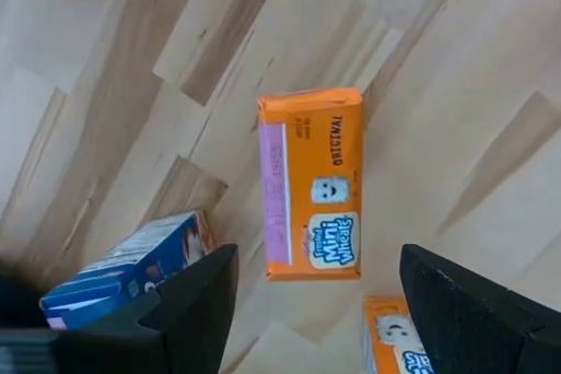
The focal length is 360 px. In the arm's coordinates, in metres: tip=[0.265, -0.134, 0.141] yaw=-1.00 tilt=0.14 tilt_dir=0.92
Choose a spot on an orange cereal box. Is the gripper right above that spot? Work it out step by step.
Orange cereal box: at (312, 183)
Where the gripper would land: (322, 234)
Offset right in the picture ≈ -0.004 m
Offset up in the picture ≈ 0.019 m
Picture right, in the arm's axes = (cos(yaw), sin(yaw)) = (cos(-1.00), sin(-1.00)) = (0.540, -0.841)
Picture up, in the arm's axes = (-sin(yaw), cos(yaw)) = (0.841, 0.540)
Move = offset right · picture right + offset up · picture up = -0.004 · (0.540, -0.841) + 0.019 · (0.841, 0.540) = (0.014, 0.014) m
New position = tip + move = (0.265, -0.134) + (0.014, 0.014) = (0.279, -0.120) m
Distance to move = √(0.014² + 0.014²) = 0.01980 m
Lined up (within 0.02 m)? 0.01980 < 0.02, so yes
